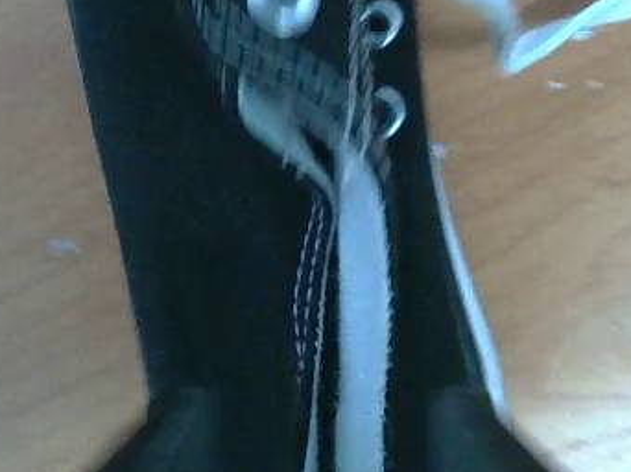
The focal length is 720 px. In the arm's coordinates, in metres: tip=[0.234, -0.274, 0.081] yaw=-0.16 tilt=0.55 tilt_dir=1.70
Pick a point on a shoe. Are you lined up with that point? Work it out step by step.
Shoe: at (323, 452)
Where the gripper would land: (338, 415)
Offset right in the image ≈ -0.002 m
Offset up in the image ≈ -0.005 m
Image right, in the arm's axes = (cos(yaw), sin(yaw)) = (cos(-0.16), sin(-0.16)) = (0.987, -0.159)
Image up, in the arm's axes = (-sin(yaw), cos(yaw)) = (0.159, 0.987)
Move = offset right × image right + offset up × image up = -0.002 × (0.987, -0.159) + (-0.005) × (0.159, 0.987) = (-0.003, -0.005) m
Goal = tip + move = (0.234, -0.274) + (-0.003, -0.005) = (0.231, -0.279) m
Length of the move = √((-0.003)² + (-0.005)²) = 0.006 m
Lined up (within 0.02 m)? 0.006 < 0.02, so yes
